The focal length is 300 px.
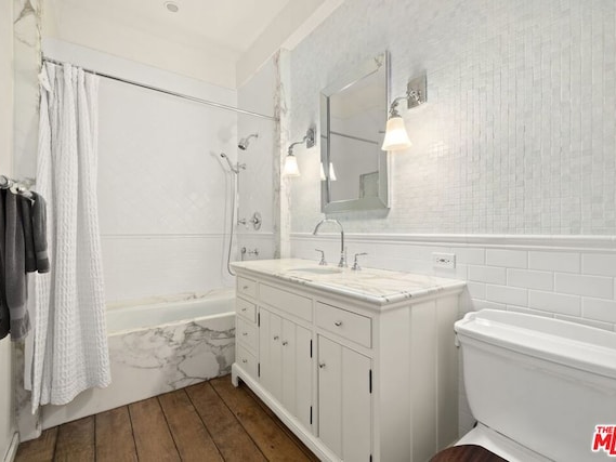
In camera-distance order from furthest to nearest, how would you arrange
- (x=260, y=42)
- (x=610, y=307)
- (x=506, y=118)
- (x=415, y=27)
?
(x=260, y=42)
(x=415, y=27)
(x=506, y=118)
(x=610, y=307)

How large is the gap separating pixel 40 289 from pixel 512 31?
8.10ft

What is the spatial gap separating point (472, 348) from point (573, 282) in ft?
1.33

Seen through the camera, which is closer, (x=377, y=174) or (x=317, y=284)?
(x=317, y=284)

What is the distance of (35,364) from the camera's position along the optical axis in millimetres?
1468

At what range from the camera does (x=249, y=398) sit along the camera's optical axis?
1868mm

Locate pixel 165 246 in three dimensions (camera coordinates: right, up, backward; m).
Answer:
(-1.36, -0.14, -2.75)

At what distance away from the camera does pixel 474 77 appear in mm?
1302

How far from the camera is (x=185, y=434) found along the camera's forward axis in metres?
1.54

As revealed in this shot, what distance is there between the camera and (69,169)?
163 cm

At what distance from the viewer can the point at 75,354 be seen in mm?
1603

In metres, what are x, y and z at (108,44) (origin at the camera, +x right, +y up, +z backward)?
(-1.72, 1.61, -2.49)

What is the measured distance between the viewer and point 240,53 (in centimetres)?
307

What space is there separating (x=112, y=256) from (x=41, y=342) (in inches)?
43.0

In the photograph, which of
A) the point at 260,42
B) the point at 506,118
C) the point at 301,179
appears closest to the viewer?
the point at 506,118

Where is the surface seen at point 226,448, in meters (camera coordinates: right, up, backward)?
(-0.40, -1.07, -1.45)

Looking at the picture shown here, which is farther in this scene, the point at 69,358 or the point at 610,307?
the point at 69,358

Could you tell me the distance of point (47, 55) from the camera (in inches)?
85.3

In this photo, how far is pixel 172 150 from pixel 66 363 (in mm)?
1929

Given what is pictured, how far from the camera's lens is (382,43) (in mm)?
1703

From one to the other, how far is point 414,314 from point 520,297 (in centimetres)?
42

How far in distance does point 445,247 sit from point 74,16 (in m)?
3.25

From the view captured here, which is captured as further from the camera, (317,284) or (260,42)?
(260,42)
